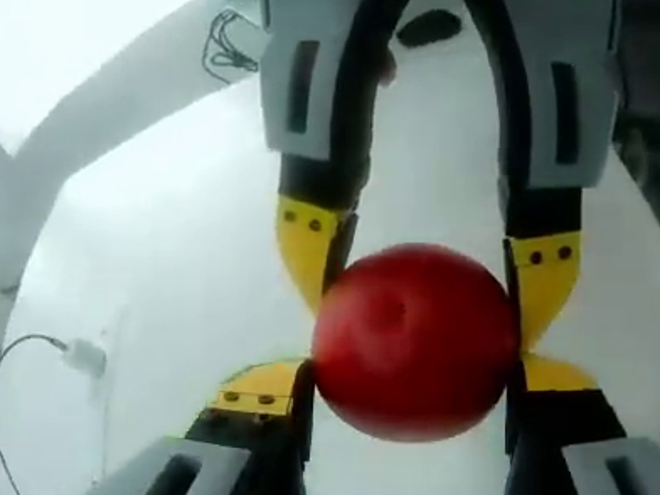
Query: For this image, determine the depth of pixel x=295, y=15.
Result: roughly 0.083 meters
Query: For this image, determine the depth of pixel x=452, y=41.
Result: roughly 0.416 meters
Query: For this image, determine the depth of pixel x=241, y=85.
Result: roughly 0.608 meters
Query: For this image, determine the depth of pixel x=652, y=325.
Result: roughly 0.155 meters
